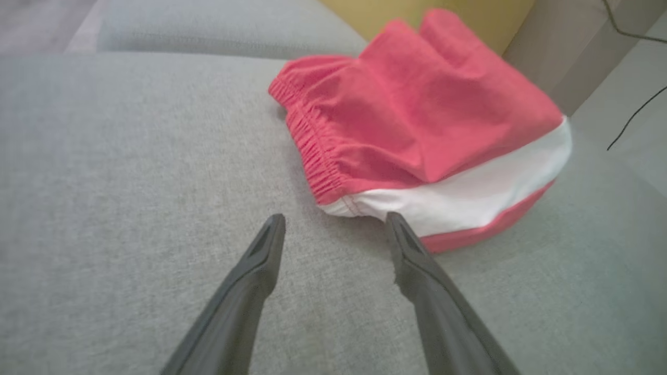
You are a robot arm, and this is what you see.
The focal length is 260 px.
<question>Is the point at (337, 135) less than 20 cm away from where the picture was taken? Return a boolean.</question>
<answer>true</answer>
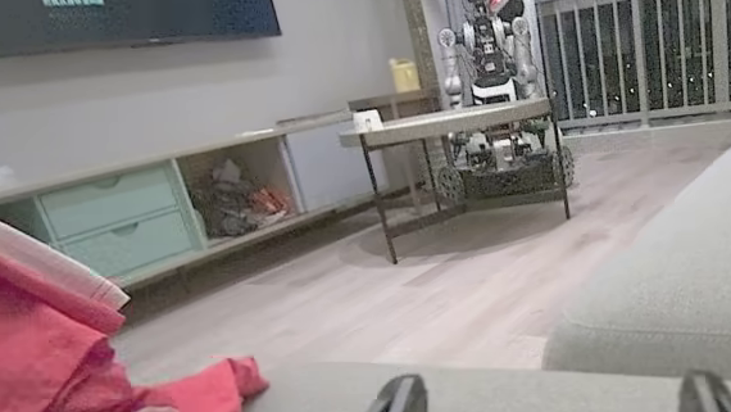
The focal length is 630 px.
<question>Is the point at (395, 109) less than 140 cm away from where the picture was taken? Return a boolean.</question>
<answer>false</answer>
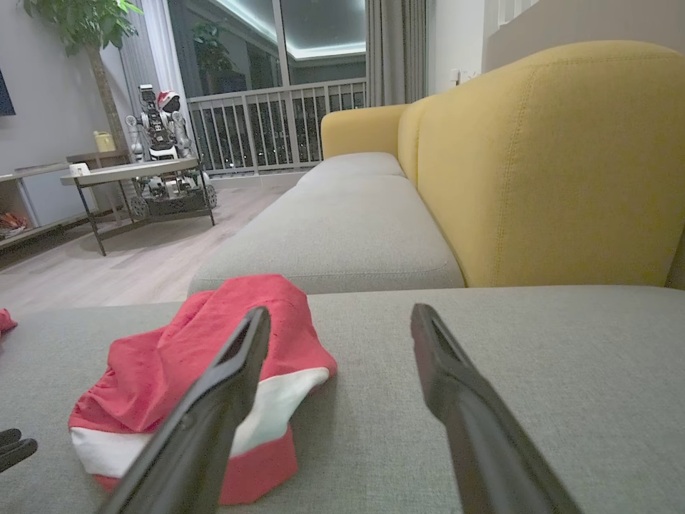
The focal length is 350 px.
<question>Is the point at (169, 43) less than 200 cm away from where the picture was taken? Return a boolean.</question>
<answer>false</answer>
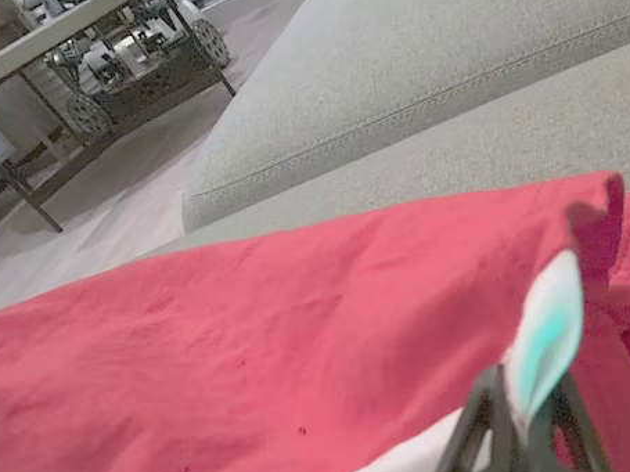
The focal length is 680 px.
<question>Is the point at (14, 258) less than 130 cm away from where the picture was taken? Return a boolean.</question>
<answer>false</answer>
